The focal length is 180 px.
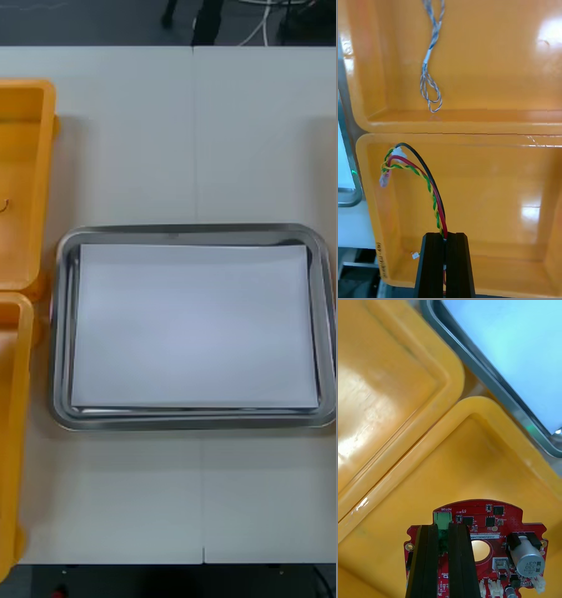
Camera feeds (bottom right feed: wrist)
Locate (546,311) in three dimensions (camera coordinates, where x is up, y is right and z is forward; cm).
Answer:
(14.5, 10.9, 19.7)

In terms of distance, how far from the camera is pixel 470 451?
0.236 meters

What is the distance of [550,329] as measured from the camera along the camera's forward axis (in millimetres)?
202

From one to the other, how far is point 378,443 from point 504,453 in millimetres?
162

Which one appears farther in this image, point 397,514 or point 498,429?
point 397,514

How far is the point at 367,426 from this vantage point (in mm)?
224

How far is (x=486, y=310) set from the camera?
0.635 ft

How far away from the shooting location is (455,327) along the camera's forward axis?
19.6cm

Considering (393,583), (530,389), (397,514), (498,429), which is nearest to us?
(498,429)

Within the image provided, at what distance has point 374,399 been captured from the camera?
0.215 metres

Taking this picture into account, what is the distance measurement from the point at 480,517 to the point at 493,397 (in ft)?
0.473

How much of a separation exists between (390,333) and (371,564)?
12.74 inches

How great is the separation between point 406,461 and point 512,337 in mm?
177

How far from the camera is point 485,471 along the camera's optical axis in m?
0.246

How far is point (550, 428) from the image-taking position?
0.766 ft

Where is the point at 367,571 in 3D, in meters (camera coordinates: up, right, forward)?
(-0.200, -0.122, 0.284)

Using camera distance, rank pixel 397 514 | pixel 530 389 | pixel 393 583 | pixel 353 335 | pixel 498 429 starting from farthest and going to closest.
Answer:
pixel 393 583
pixel 397 514
pixel 530 389
pixel 353 335
pixel 498 429

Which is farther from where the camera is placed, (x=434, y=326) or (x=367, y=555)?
(x=367, y=555)

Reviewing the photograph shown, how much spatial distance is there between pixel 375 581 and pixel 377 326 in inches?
14.27

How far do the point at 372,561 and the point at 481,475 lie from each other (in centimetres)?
21.4

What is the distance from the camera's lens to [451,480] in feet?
0.810

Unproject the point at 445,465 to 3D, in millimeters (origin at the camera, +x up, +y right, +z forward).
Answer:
(-28, 0, 241)

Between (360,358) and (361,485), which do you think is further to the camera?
(360,358)
